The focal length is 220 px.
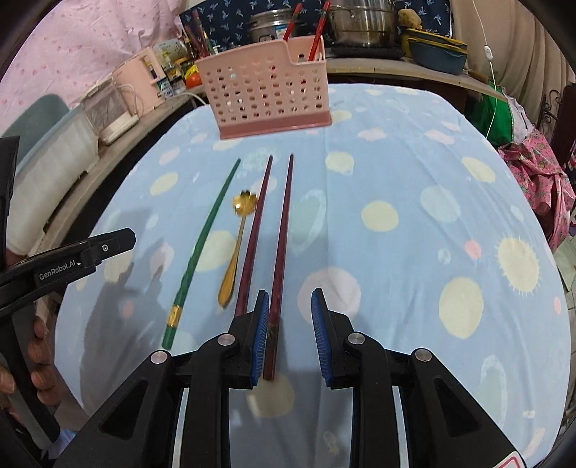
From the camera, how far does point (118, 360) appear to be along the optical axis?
5.78 inches

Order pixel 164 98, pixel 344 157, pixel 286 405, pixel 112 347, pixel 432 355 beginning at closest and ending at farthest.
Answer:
pixel 432 355, pixel 286 405, pixel 112 347, pixel 344 157, pixel 164 98

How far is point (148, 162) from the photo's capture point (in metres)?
0.362

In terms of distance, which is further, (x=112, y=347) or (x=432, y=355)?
(x=112, y=347)

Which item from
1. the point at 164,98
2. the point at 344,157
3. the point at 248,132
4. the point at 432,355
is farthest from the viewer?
the point at 164,98

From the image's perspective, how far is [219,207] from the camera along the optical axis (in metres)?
0.233

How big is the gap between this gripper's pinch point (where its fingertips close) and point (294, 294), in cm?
3.4

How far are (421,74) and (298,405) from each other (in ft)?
2.537

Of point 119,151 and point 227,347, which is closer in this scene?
point 227,347

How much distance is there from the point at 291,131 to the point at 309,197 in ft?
0.495

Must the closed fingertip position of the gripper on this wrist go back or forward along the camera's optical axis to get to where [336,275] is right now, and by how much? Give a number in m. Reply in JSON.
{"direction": "forward", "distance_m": 0.036}

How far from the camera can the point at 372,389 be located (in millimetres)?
52

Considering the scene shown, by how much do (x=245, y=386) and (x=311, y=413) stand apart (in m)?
0.080

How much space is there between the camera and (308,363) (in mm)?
131

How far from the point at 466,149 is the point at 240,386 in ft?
1.198

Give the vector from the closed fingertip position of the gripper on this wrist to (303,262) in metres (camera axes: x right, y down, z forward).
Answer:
(0.010, -0.021, 0.048)

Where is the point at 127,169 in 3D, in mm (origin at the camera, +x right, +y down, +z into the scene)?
(-389, -175, 410)

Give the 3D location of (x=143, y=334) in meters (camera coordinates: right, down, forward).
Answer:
(-0.135, 0.086, 0.161)

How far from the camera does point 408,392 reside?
0.192 ft

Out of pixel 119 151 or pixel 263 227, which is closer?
pixel 263 227

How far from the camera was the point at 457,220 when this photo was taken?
0.550 feet

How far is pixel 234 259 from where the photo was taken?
191 mm

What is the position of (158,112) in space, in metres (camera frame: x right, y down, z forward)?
(-0.392, -0.389, 0.502)

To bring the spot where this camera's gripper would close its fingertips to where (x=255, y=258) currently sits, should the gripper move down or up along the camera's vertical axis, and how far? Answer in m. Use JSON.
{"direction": "up", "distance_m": 0.023}

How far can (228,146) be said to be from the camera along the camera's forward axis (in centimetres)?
31.3

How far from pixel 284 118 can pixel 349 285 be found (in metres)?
0.264

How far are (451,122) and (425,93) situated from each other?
178 mm
